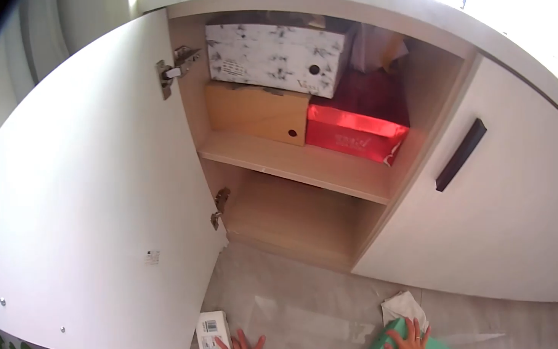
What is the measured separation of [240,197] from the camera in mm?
659

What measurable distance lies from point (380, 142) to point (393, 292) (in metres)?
0.511

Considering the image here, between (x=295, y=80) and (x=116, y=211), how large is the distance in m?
0.389

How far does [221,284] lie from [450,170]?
0.683m

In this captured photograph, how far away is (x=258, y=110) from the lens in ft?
1.411

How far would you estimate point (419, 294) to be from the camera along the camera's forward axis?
59.4cm

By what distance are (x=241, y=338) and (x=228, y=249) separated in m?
0.290

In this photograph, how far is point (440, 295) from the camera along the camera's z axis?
1.842 ft

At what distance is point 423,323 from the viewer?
50.1 cm

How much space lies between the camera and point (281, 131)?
0.456m

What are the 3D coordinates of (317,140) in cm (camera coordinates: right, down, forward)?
(7.4, -6.9, 45.8)

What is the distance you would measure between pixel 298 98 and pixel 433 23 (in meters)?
0.260

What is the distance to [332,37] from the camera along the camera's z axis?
12.00 inches

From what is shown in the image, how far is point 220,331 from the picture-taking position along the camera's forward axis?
1.674 feet

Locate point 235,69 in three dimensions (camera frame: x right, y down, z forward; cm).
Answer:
(-8.5, -19.6, 40.3)

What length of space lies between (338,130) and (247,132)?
0.605ft

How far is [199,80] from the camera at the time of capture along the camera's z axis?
1.329 feet

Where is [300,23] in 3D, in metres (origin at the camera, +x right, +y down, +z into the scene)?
(0.024, -0.244, 0.320)
